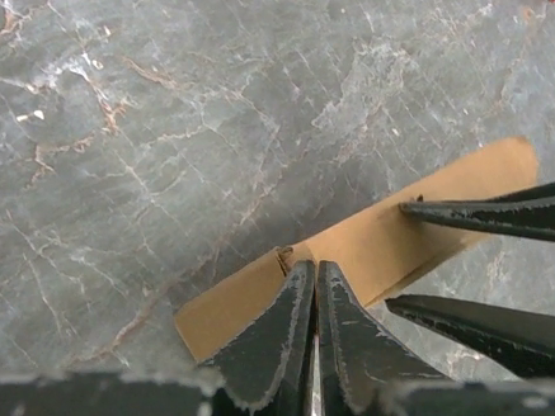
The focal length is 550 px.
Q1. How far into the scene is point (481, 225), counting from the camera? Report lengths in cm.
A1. 15.4 cm

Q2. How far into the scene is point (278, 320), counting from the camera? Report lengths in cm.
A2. 10.2 cm

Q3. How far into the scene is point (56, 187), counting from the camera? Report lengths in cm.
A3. 20.2 cm

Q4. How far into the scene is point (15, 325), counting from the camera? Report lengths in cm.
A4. 18.6 cm

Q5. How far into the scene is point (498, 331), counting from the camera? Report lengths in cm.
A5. 14.9 cm

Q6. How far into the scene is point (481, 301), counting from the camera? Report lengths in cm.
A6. 32.2 cm

